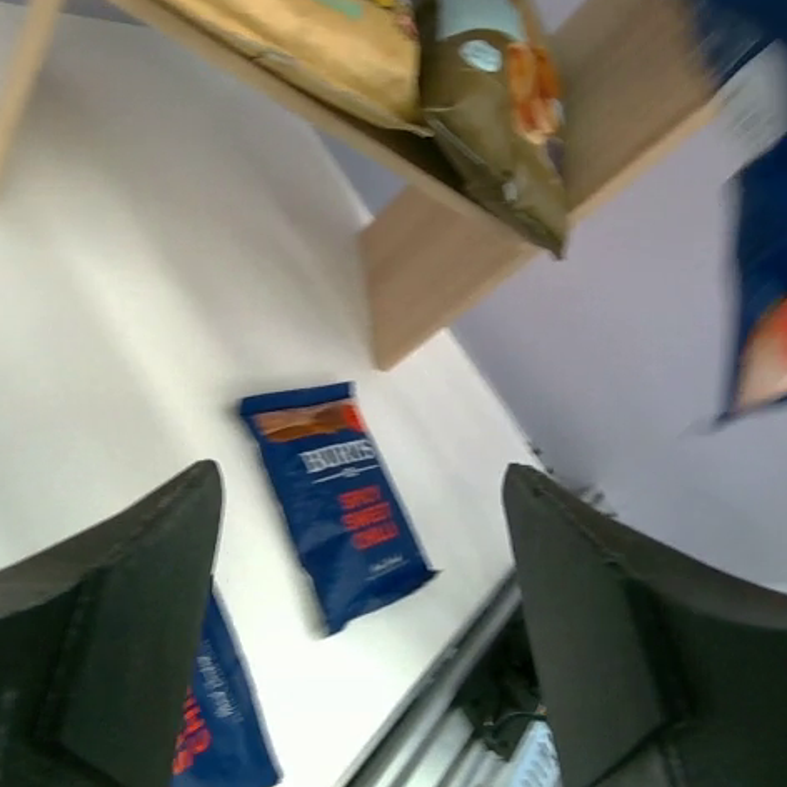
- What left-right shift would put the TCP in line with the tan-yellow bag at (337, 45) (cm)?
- Left: 2.3 cm.
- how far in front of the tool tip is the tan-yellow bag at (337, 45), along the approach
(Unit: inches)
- 12.9 in.
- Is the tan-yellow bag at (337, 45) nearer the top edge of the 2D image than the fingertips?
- Yes.
